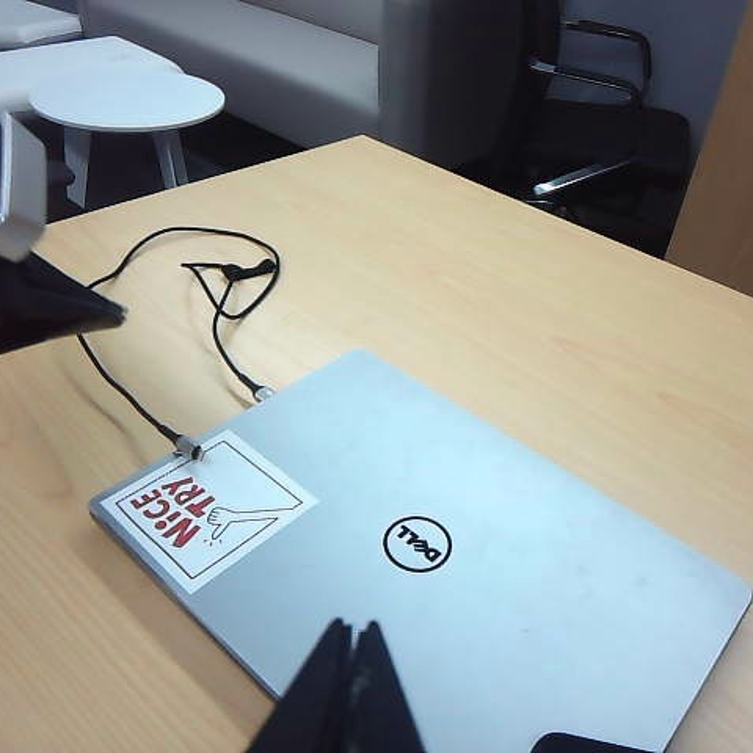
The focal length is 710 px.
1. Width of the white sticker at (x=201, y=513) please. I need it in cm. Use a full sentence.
The width of the white sticker at (x=201, y=513) is 8.9 centimetres.
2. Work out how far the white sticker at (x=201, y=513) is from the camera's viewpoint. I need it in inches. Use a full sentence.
The white sticker at (x=201, y=513) lies at roughly 16.6 inches from the camera.
